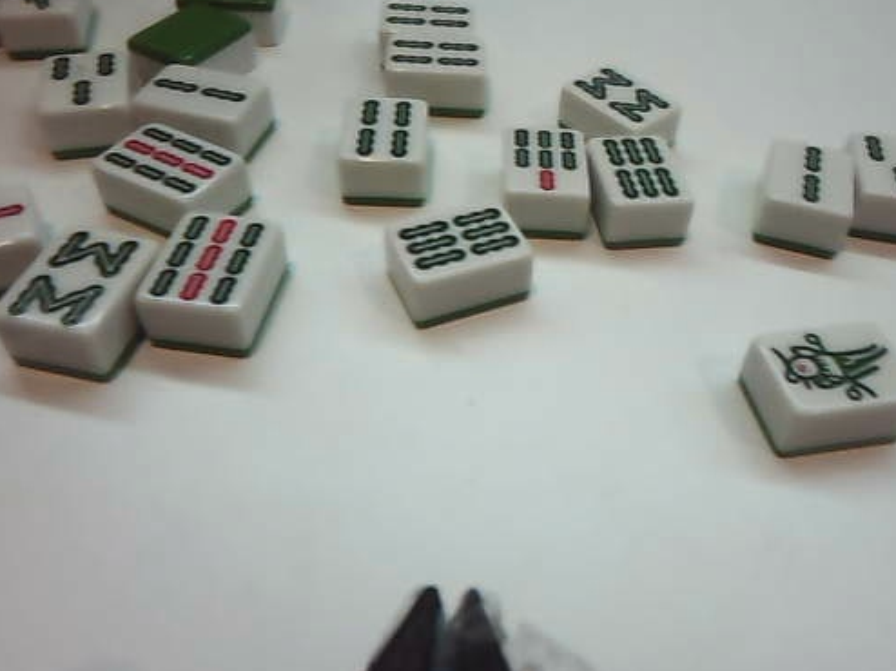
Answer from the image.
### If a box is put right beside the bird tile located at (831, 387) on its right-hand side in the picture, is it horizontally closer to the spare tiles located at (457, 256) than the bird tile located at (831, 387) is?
no

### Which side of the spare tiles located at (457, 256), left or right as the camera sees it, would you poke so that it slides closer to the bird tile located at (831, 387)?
left

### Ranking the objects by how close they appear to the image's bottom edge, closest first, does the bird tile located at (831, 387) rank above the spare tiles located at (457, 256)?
yes

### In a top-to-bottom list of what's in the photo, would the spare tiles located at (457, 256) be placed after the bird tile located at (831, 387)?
no

